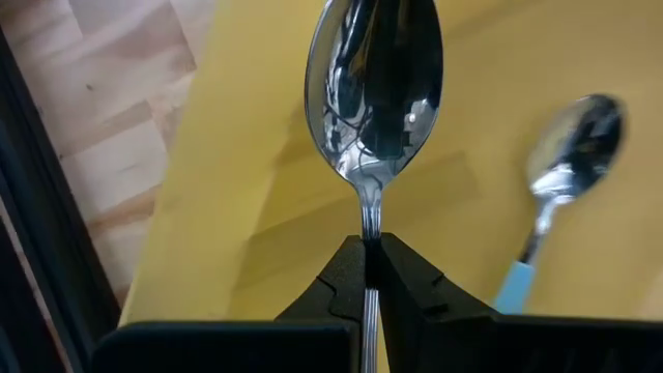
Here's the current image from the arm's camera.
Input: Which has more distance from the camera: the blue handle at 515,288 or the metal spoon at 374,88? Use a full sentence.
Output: Ranking the metal spoon at 374,88 and the blue handle at 515,288 by depth, the farther comes out as the blue handle.
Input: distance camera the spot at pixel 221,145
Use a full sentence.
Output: The spot at pixel 221,145 lies at roughly 16.5 cm from the camera.
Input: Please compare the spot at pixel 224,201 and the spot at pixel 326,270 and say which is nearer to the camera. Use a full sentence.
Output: Looking at the spot at pixel 224,201 and the spot at pixel 326,270, what sits nearer the lens is the spot at pixel 326,270.
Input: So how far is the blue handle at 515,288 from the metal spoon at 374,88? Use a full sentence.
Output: The 3D distance between the blue handle at 515,288 and the metal spoon at 374,88 comes to 10.8 cm.
